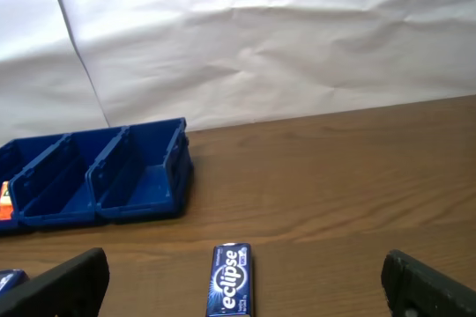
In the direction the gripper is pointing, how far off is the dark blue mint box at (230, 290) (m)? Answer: 0.098 metres.
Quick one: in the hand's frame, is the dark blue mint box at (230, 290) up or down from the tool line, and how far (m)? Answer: 0.149 metres down.
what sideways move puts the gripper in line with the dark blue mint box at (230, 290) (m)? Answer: 0.018 metres to the left.
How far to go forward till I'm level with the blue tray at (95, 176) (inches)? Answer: 9.0 inches.
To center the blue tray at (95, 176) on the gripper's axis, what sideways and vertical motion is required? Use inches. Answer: 7.6 inches to the left, 4.4 inches down.
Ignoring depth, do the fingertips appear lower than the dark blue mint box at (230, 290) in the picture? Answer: No.
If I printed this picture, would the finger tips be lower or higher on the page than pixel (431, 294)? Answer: Higher.
